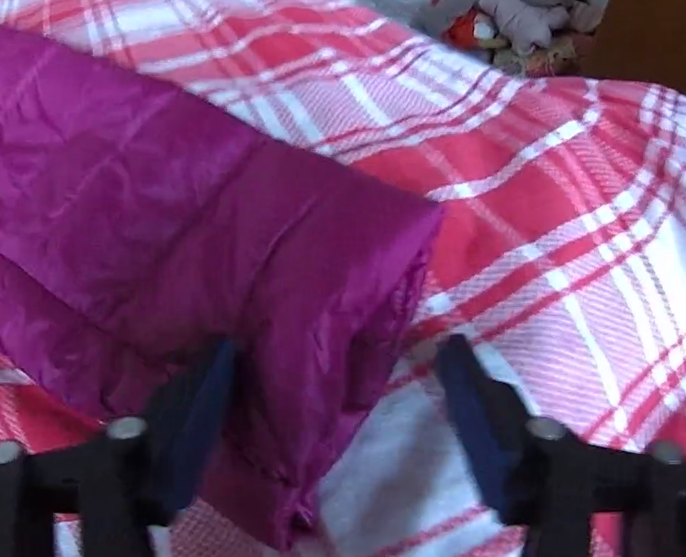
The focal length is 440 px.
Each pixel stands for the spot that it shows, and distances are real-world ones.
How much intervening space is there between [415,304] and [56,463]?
0.105 meters

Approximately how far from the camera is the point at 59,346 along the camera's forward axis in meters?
0.120

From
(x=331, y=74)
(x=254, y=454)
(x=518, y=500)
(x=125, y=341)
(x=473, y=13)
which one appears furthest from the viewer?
(x=473, y=13)

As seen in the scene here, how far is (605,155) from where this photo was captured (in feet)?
0.538

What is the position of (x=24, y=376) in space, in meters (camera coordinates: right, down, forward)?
(-0.114, 0.039, 0.126)

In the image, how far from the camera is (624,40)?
713 mm

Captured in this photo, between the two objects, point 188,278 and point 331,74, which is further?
point 331,74

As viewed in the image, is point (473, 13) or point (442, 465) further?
point (473, 13)

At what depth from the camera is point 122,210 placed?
0.454ft

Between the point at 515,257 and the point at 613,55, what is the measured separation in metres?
0.971

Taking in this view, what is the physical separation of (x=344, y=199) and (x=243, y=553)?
0.110 metres

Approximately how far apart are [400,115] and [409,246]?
97 mm

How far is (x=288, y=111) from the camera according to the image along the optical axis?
0.648ft

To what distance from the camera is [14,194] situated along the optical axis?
14.2 cm

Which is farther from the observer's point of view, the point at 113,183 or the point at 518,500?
the point at 113,183

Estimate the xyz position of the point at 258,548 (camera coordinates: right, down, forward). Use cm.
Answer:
(-2.3, 7.6, 10.5)

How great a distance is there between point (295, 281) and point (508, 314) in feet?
0.224

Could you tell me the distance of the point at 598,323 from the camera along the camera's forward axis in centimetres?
12.9

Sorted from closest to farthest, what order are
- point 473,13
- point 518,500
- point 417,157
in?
1. point 518,500
2. point 417,157
3. point 473,13

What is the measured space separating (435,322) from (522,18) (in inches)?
51.94

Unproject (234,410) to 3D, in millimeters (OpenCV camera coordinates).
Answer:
(-28, 35, 107)

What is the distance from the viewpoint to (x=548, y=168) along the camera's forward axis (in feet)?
0.521

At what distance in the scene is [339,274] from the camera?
0.374ft
